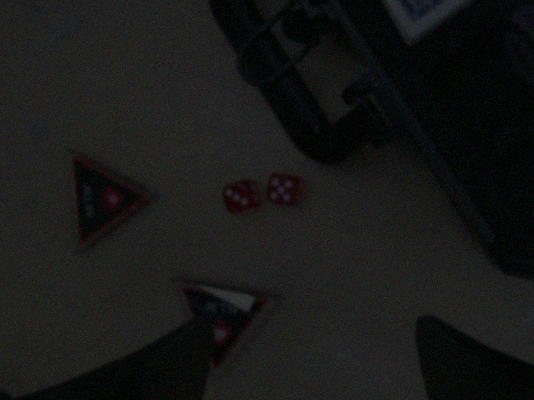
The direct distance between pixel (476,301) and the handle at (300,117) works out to 146 millimeters.
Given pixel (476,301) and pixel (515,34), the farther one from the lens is pixel (476,301).
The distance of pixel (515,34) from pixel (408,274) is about 138 millimeters.
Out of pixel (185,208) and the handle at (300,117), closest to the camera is the handle at (300,117).
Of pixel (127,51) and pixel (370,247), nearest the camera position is pixel (370,247).
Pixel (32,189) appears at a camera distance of 323 millimeters.
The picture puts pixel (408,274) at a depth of 250 millimeters.
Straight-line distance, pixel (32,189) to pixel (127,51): 116 millimeters.
